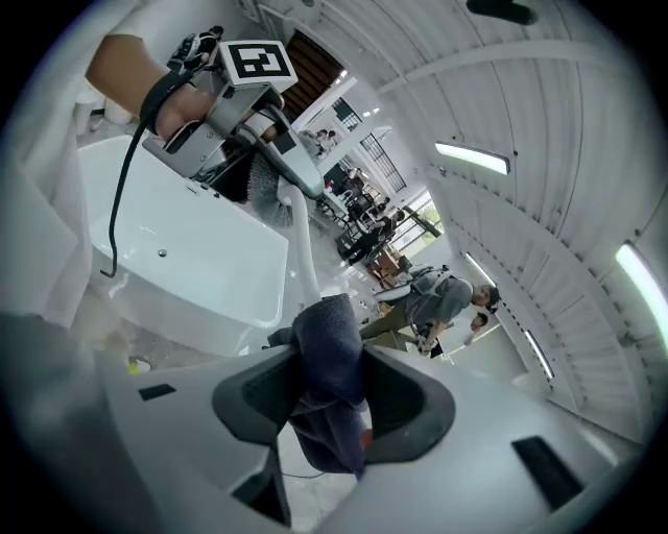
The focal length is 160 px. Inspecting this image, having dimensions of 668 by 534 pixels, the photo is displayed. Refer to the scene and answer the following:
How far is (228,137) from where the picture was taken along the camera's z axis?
0.103 meters

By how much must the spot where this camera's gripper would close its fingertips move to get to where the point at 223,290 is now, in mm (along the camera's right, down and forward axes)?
(-460, 38, 481)

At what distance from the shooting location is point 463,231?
3.524m

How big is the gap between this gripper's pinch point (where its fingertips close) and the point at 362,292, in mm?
3238

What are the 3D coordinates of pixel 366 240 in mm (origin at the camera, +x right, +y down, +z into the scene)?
(717, -633, 3434)

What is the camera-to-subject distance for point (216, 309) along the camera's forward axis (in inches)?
20.12

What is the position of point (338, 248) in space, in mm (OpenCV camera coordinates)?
(100, -485, 3771)

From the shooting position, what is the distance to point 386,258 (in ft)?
14.784

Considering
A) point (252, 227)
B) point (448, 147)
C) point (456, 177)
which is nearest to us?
point (252, 227)

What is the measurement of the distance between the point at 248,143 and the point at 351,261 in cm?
369.3

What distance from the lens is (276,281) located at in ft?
2.833

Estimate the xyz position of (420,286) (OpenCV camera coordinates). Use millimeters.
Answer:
(840, 171, 1441)

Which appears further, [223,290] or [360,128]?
[360,128]

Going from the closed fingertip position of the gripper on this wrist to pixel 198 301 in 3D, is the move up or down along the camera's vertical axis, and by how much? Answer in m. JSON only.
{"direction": "down", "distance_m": 0.068}

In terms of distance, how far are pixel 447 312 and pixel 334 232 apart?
3.511 meters

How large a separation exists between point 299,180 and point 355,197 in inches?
146.47

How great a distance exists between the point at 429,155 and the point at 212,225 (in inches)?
150.75

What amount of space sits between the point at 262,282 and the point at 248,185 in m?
0.710

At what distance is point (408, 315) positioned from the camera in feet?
4.615

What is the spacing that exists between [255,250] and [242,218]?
262 millimetres

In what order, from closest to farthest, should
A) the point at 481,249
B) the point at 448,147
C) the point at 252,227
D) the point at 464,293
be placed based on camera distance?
the point at 252,227 → the point at 464,293 → the point at 448,147 → the point at 481,249

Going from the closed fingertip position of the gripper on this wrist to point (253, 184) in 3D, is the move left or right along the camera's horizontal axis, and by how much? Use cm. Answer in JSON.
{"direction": "left", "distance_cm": 8.2}

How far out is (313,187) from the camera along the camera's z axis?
0.159 metres

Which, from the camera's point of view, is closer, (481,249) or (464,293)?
(464,293)

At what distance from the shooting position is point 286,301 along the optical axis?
1.632 metres

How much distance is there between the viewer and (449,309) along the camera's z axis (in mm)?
1192

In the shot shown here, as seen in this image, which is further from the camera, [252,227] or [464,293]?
[464,293]
